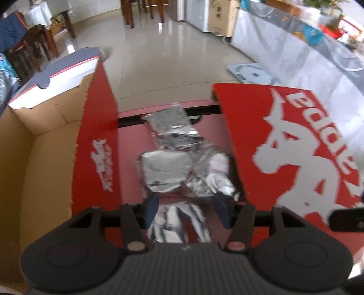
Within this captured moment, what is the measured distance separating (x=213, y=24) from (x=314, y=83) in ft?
3.149

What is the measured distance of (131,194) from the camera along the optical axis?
0.713 ft

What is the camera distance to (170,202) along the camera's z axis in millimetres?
187

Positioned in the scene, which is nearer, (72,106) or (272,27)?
(72,106)

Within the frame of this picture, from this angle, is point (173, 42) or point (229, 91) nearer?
point (229, 91)

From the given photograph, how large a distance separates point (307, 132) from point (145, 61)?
1.004m

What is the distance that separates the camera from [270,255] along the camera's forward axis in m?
0.049

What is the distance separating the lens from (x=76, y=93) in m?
0.241

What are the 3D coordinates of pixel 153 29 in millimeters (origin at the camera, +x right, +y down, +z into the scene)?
(-335, -1322, 1373)

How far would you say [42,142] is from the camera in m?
0.269

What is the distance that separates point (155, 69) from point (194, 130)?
801 mm

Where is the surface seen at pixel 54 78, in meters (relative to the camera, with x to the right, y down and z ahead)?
(-0.223, -0.131, 0.198)

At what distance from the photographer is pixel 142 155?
0.701 feet

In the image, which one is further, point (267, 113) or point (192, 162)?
point (267, 113)

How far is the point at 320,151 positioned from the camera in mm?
203

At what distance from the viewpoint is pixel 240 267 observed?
46mm

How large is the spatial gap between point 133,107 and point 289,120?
0.625 meters

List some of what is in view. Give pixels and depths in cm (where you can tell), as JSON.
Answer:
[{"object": "open cardboard shoebox", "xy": [34, 170]}, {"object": "flat red Kappa lid", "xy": [295, 135], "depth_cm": 21.8}]
